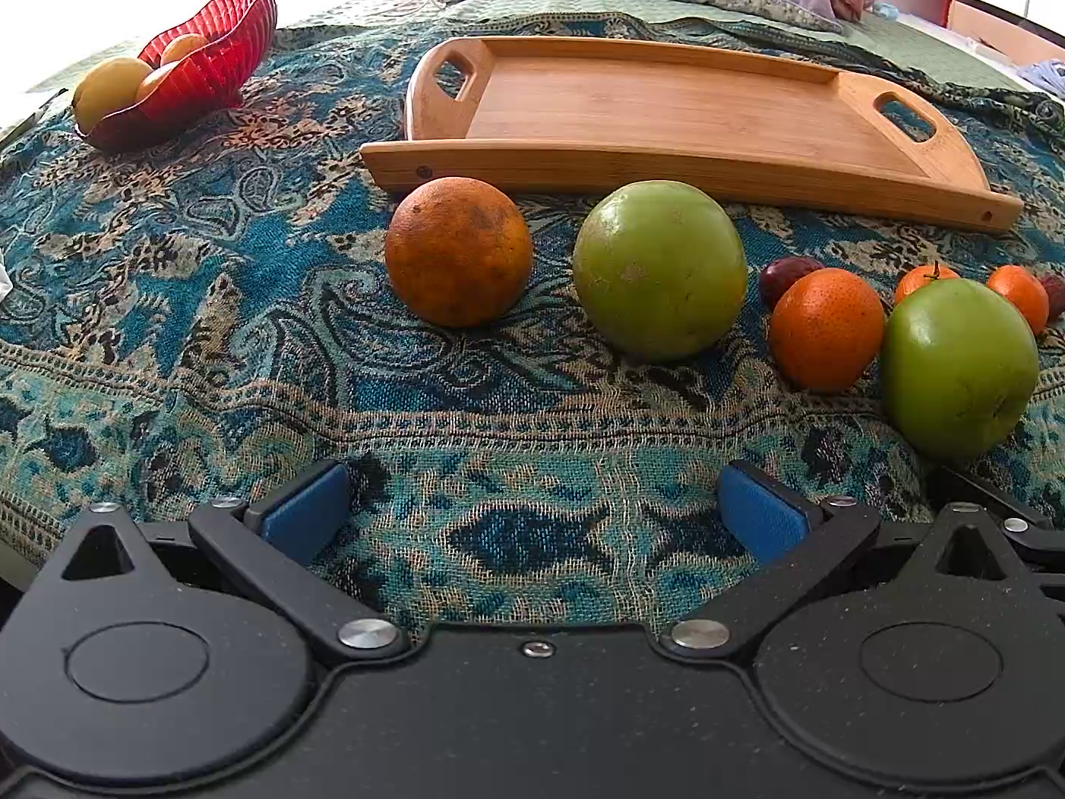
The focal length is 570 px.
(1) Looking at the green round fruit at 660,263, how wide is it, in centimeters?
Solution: 5.5
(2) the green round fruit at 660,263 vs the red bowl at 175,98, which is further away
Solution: red bowl
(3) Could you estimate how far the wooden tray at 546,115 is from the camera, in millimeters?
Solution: 331
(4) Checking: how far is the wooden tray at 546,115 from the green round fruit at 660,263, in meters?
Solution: 0.204
